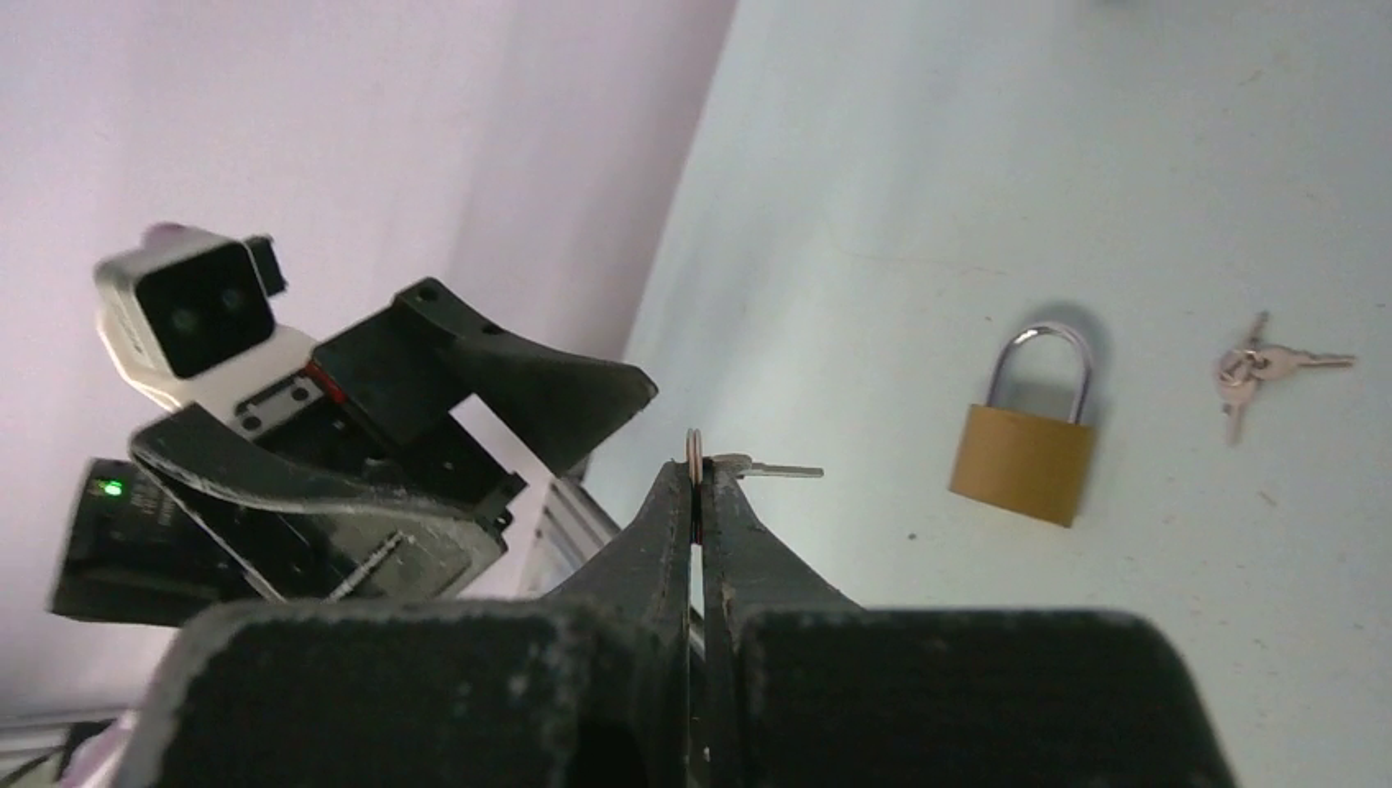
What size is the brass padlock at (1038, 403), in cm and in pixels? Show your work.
Actual size: about 9.9 cm
Opposite edges: (1008, 510), (1061, 325)
Size in pixels = sqrt((1061 - 1008)^2 + (510 - 325)^2) = 192 px
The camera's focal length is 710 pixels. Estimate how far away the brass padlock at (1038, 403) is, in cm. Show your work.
Distance from the camera = focal length * actual size / size in pixels = 710 * 9.9 / 192 = 36.6 cm
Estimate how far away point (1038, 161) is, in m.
0.39
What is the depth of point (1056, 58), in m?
0.40
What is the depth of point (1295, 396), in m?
0.28
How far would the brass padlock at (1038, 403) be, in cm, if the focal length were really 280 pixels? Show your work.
Distance from the camera = focal length * actual size / size in pixels = 280 * 9.9 / 192 = 14.4 cm
